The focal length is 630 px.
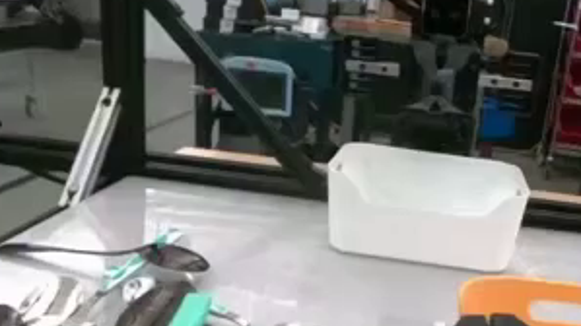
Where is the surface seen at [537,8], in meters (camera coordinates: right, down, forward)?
(1.704, -1.079, 4.227)

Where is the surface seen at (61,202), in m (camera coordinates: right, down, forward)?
(-0.228, 0.044, 0.704)

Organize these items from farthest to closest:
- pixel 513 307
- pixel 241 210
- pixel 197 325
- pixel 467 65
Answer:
pixel 241 210
pixel 467 65
pixel 197 325
pixel 513 307

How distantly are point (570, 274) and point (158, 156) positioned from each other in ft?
1.702

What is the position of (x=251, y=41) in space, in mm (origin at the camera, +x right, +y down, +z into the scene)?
(-143, -504, 2803)

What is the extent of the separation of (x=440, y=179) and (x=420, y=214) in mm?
110

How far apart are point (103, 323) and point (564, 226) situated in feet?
1.710

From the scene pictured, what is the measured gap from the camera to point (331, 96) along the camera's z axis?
298.5 cm

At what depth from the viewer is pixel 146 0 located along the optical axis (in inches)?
29.69

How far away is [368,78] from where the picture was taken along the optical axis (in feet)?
1.989

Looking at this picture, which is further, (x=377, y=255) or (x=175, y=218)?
(x=175, y=218)

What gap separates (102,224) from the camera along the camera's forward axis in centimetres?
65.0

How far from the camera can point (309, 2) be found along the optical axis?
9.275 ft

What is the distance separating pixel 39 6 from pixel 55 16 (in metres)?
0.021

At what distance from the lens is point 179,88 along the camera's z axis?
5.072 metres

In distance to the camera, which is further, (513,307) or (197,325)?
(197,325)

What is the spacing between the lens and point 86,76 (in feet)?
17.679

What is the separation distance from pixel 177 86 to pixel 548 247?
4.602 metres

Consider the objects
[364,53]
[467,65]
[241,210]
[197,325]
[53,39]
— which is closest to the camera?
[197,325]

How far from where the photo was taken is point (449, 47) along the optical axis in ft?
1.863

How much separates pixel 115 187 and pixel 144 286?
283mm

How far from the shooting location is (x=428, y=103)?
527 millimetres

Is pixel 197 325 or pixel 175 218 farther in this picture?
pixel 175 218
